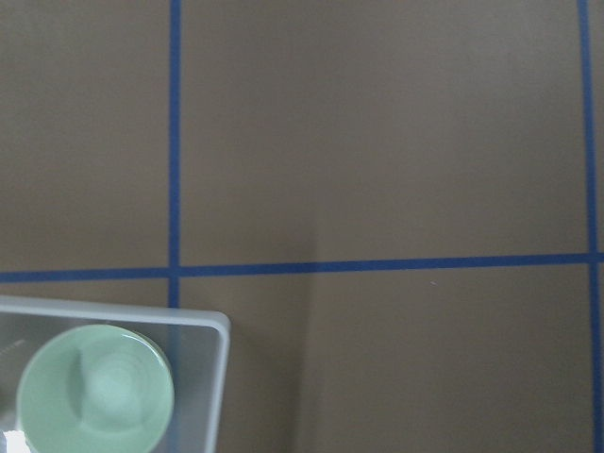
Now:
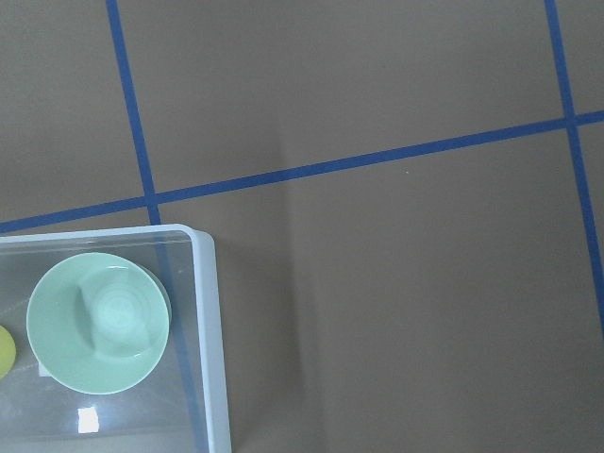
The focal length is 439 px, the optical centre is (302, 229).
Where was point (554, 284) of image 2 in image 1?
[560, 415]
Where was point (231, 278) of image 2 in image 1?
[241, 365]
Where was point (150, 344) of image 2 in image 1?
[141, 422]
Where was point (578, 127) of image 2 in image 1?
[599, 264]
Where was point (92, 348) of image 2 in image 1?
[78, 418]
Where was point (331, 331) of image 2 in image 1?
[335, 435]
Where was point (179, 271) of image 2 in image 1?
[189, 349]
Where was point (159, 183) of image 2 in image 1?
[185, 257]
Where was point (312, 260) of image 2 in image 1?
[327, 358]
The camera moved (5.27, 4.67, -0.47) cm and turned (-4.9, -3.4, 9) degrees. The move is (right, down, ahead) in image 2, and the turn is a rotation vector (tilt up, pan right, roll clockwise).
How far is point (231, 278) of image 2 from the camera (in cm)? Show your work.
In image 1: (241, 365)
Lens distortion: small
Corrected for the turn = (241, 365) rotated by (4.9, 3.4, -9) degrees = (287, 330)
Shift in x = 287 - 231 = 56 px
Pixels from centre = 287 - 302 = -15 px
Depth = (focal length · move right - pixels from centre · move ahead) / shift = (439 · 5.27 - (-15) · (-0.47)) / 56 = (2313.53 - 7.05) / 56 = 2306.48 / 56 = 41.2 cm
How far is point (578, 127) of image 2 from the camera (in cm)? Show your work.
In image 1: (599, 264)
Lens distortion: small
Corrected for the turn = (599, 264) rotated by (4.9, 3.4, -9) degrees = (638, 176)
Shift in x = 638 - 578 = 60 px
Pixels from centre = 638 - 302 = 336 px
Depth = (focal length · move right - pixels from centre · move ahead) / shift = (439 · 5.27 - 336 · (-0.47)) / 60 = (2313.53 - (-157.92)) / 60 = 2471.45 / 60 = 41.2 cm
